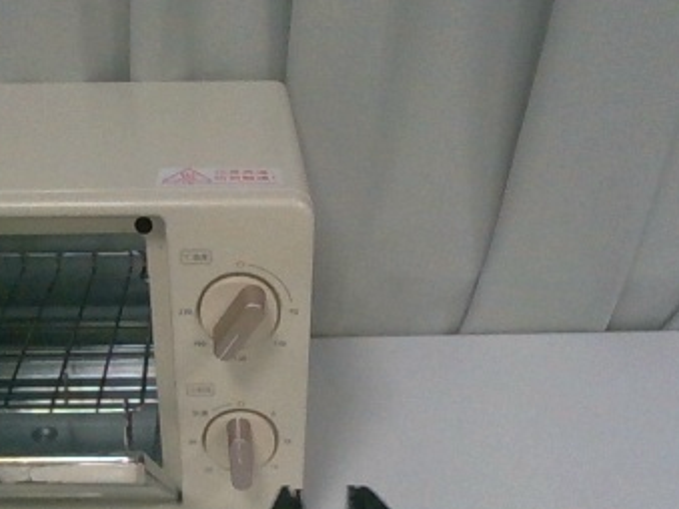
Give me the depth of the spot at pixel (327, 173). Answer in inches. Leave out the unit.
21.6
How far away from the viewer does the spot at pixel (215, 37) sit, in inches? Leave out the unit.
19.6
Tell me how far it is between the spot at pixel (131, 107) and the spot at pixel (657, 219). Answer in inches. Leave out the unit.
15.1
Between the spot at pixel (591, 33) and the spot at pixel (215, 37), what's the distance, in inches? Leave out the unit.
8.9
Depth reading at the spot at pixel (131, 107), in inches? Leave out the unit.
17.5
